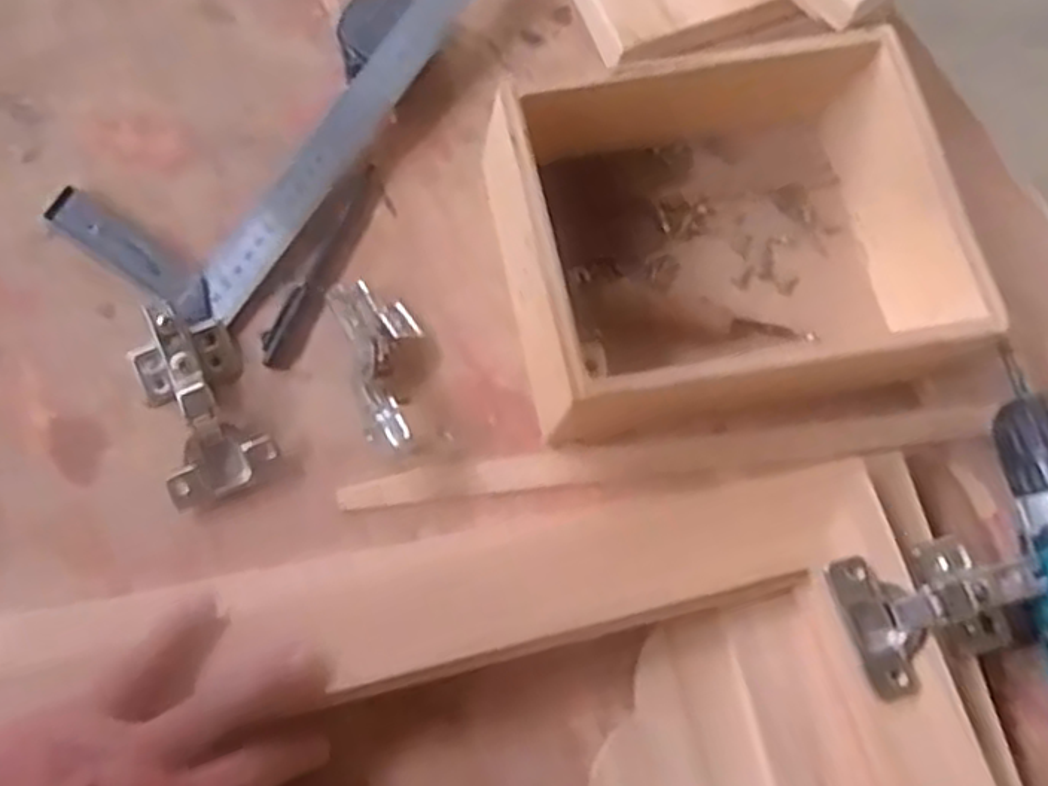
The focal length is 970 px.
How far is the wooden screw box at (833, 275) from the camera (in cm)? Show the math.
Edge pixels: (504, 275), (957, 185)
Actual size ≈ 24.3 cm
Size in pixels = √((957 - 504)² + (275 - 185)²) = 462 px
Depth = focal length · actual size / size in pixels = 970 · 24.3 / 462 = 51.0 cm
